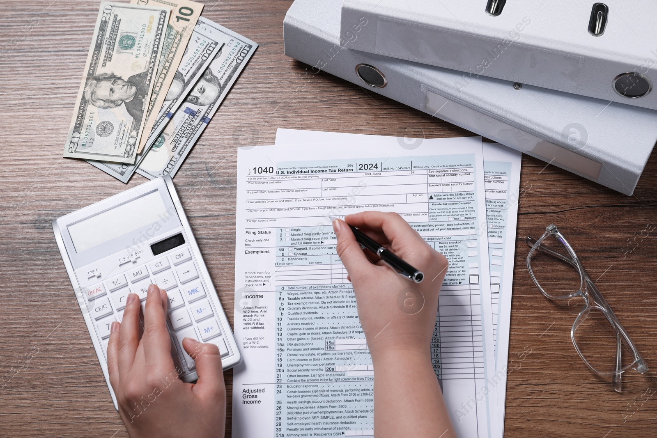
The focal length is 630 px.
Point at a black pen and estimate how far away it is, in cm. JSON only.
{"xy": [387, 256], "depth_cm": 51.9}
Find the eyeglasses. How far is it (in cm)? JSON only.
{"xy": [593, 312], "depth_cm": 56.7}
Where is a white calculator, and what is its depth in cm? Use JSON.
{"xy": [141, 261], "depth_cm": 58.8}
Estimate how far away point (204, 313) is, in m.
0.58
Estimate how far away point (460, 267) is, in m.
0.58
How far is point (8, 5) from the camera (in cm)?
65.8
